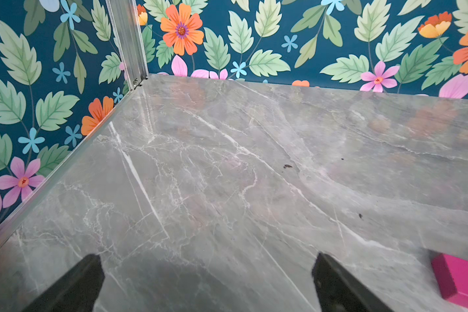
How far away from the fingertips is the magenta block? It measures 0.195 meters.
